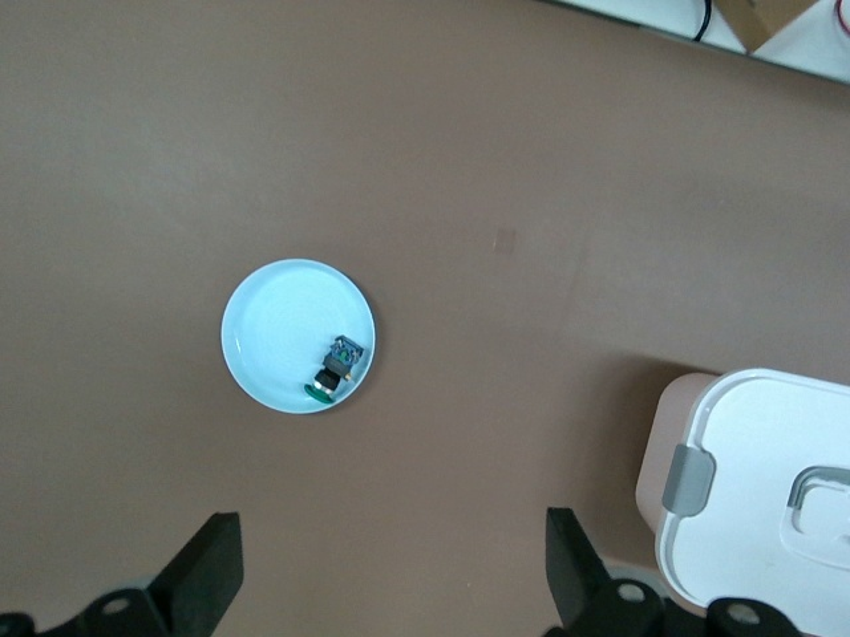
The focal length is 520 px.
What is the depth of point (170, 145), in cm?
62.1
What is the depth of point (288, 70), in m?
0.61
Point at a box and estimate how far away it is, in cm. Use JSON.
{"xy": [757, 20], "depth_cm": 57.6}
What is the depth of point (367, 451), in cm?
63.8
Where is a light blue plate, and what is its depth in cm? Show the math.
Position in the image: (287, 312)
Edge pixels: (298, 259), (298, 413)
Apparent size = 413 - 259 = 154 px
True size: about 18.5 cm
Depth = focal length * true size / apparent size = 520 * 18.5 / 154 = 62.5 cm
